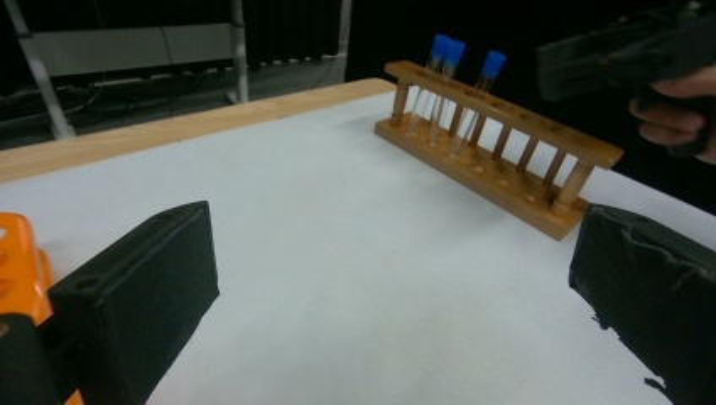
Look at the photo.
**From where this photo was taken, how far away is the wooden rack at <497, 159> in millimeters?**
405

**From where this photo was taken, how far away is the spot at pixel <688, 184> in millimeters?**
696

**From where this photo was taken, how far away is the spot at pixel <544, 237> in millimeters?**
333

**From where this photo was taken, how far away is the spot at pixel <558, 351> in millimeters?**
240

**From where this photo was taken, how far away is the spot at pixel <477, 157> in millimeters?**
407

